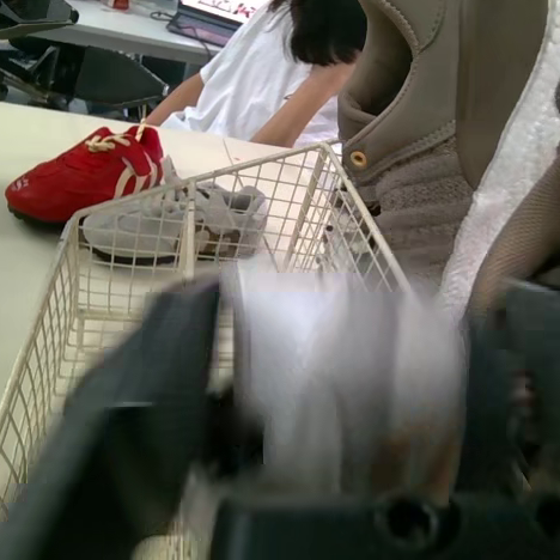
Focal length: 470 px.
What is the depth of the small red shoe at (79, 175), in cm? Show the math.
Real size ≈ 16.1 cm
Endpoints: (9, 205), (160, 143)
Size in the image = √((160 - 9)² + (205 - 143)²) = 163 px
Depth = focal length · real size / size in the image = 470 · 16.1 / 163 = 46.4 cm
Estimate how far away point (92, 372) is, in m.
0.066
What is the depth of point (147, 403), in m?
0.063
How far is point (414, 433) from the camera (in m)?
0.078
